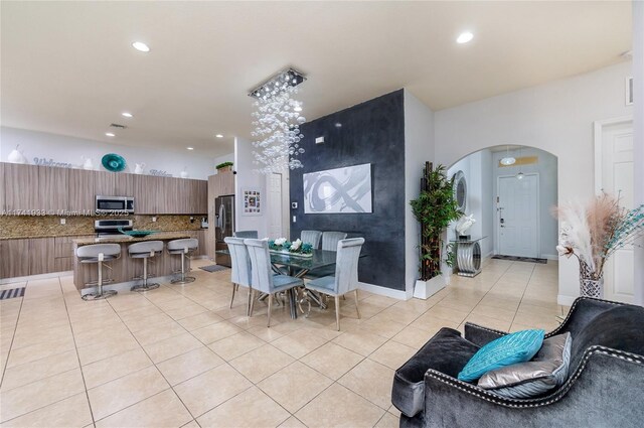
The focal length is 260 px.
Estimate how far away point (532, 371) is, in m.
1.054
